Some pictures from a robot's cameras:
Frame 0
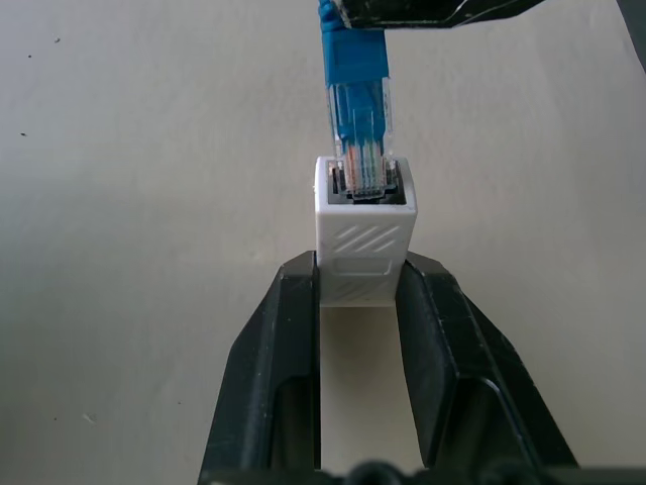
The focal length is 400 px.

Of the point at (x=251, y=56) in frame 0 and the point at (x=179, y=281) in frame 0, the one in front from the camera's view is the point at (x=179, y=281) in frame 0.
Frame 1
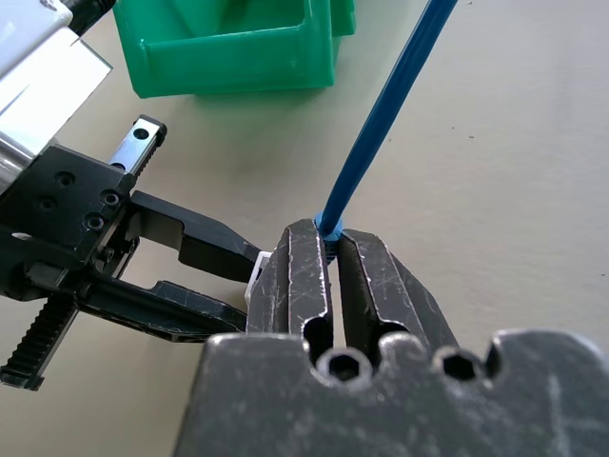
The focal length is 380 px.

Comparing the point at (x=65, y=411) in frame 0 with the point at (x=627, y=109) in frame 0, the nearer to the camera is the point at (x=65, y=411) in frame 0.
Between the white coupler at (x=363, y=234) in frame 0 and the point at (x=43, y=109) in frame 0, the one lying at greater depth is the point at (x=43, y=109) in frame 0.
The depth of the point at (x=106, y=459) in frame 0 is 3 inches.
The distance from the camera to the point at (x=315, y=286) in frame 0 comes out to 3 inches.
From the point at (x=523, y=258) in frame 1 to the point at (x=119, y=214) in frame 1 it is 6 inches.
